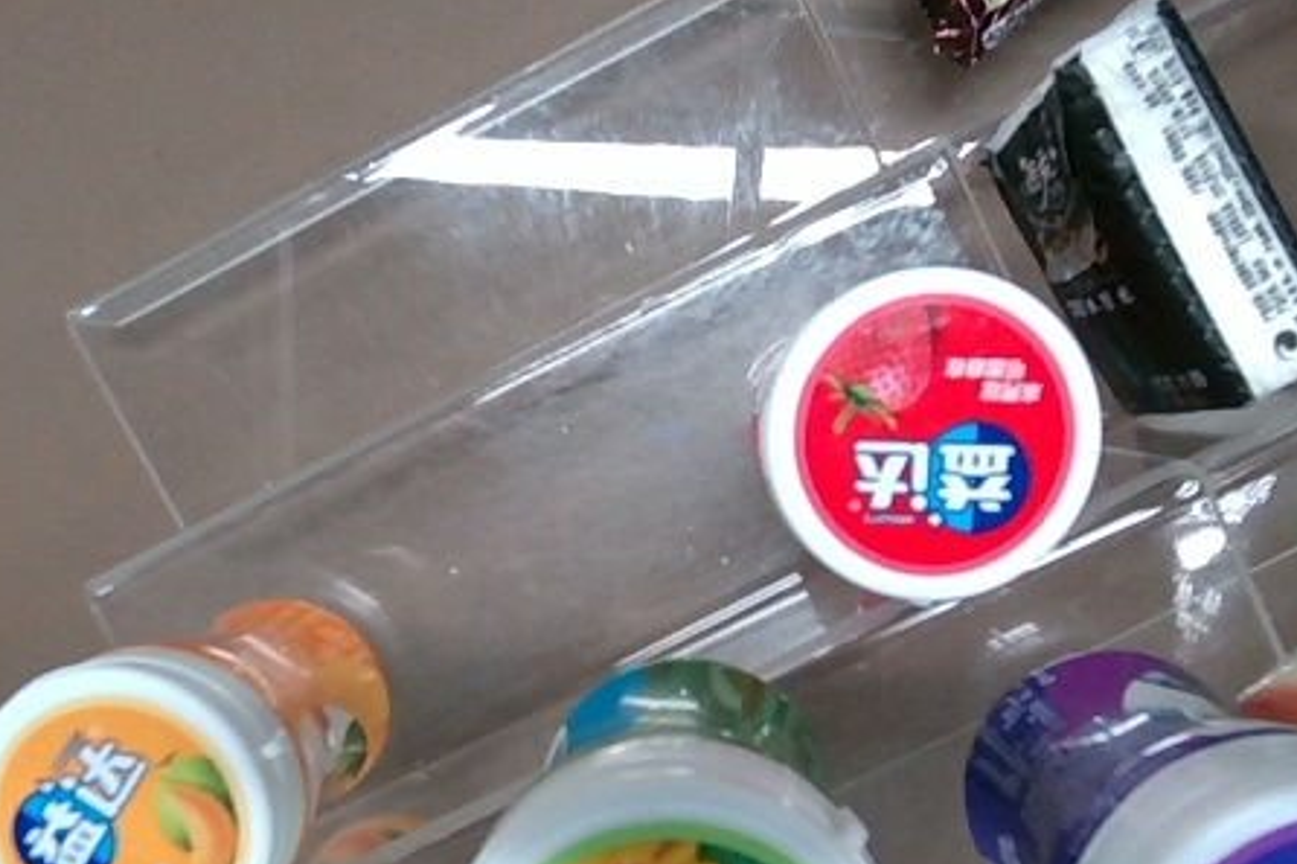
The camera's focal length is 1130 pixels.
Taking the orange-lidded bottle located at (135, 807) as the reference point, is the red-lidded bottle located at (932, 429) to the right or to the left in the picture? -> Right
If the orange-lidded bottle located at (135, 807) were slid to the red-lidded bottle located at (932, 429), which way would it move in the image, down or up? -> Up
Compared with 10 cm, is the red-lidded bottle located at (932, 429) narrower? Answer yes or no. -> Yes
